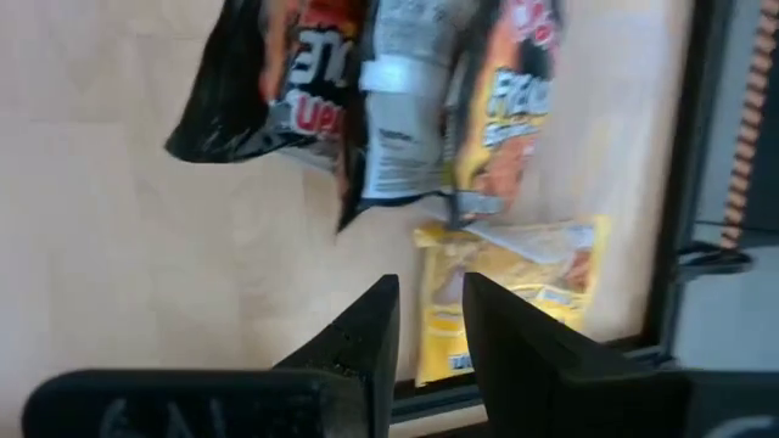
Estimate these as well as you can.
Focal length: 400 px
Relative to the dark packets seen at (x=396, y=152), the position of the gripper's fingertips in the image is lower.
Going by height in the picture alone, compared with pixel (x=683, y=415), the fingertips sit higher.
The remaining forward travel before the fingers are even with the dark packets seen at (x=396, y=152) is 0.049 metres.
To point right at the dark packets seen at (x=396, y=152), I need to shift 0.009 metres to the left and 0.028 metres up.
